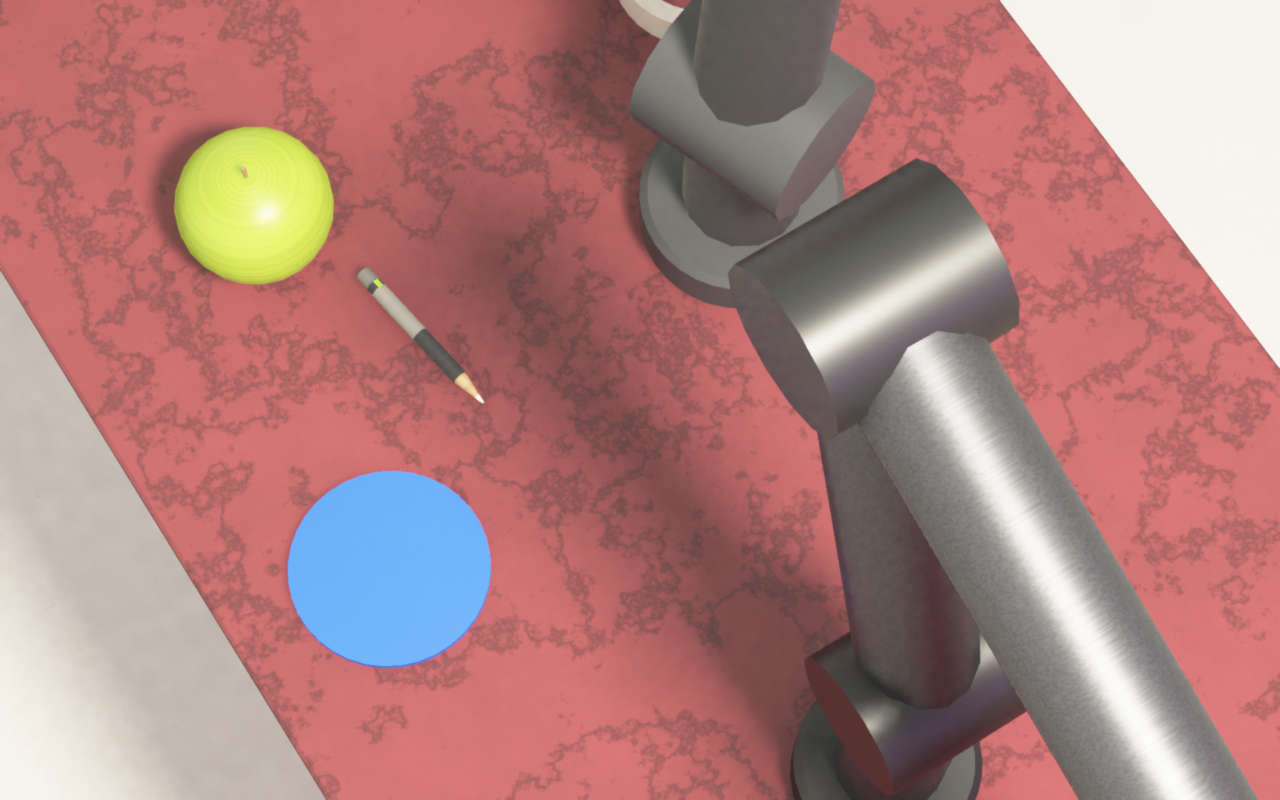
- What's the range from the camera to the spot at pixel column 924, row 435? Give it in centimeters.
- about 100 cm
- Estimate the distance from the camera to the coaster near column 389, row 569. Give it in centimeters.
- about 148 cm
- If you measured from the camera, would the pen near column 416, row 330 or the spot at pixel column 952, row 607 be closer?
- the spot at pixel column 952, row 607
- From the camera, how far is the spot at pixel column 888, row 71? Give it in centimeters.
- about 158 cm
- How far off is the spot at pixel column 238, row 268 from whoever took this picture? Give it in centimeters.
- about 149 cm
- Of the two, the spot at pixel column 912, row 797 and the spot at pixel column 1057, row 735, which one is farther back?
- the spot at pixel column 912, row 797
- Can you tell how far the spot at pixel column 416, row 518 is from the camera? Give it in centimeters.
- about 149 cm
